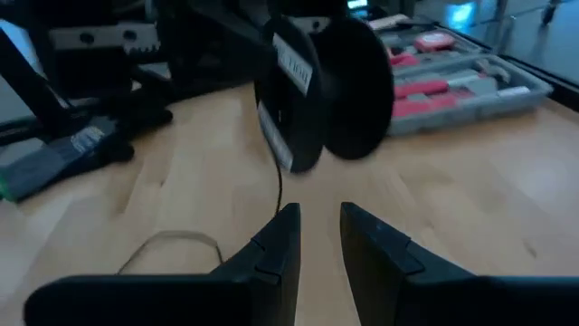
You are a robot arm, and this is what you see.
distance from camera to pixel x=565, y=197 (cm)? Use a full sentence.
In this image, the depth of pixel x=565, y=197 is roughly 24.0 cm.
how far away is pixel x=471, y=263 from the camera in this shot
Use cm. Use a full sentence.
Along the camera's viewing axis, pixel x=471, y=263 is 21.3 cm out.
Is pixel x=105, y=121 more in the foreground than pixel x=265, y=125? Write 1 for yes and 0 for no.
0
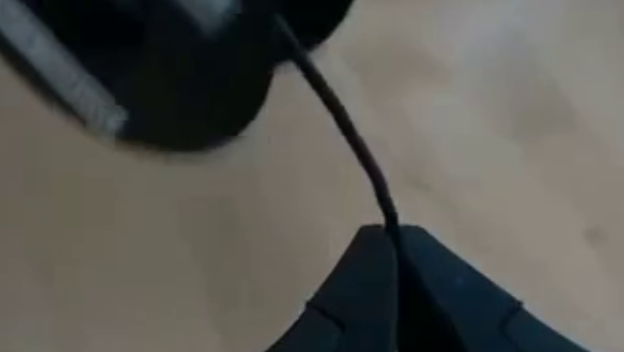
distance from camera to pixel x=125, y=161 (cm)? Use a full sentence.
In this image, the depth of pixel x=125, y=161 is roughly 20.8 cm.
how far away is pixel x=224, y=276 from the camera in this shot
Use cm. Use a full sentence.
Along the camera's viewing axis, pixel x=224, y=276 is 19.3 cm out.
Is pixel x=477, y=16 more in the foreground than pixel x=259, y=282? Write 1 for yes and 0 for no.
0
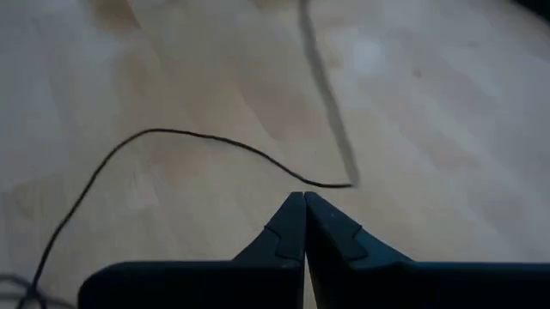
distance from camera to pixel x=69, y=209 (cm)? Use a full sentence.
In this image, the depth of pixel x=69, y=209 is roughly 17.5 cm.
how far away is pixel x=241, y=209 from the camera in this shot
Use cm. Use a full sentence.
Along the camera's viewing axis, pixel x=241, y=209 is 17.6 cm out.
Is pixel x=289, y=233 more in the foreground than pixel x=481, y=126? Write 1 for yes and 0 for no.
1
